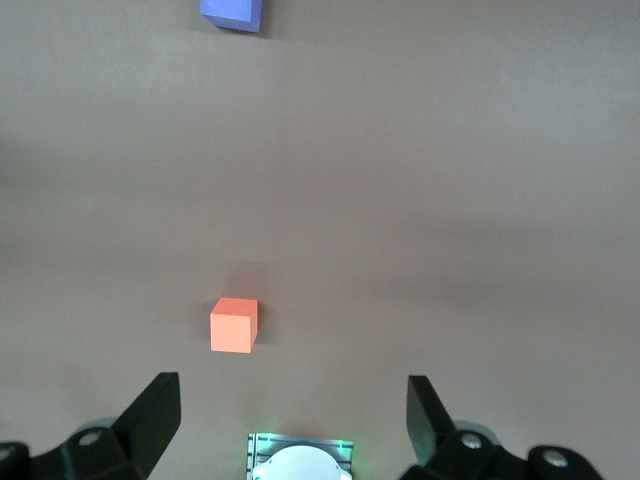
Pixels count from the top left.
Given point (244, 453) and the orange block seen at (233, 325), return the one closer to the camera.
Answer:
The orange block seen at (233, 325)
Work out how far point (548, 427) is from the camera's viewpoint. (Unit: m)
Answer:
About 0.702 metres
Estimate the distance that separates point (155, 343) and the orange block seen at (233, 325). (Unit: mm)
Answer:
About 176 millimetres
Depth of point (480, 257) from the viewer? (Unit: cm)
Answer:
About 60.3 centimetres
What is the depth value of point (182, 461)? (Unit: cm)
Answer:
About 73.9 centimetres
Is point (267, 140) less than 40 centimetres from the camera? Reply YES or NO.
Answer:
NO
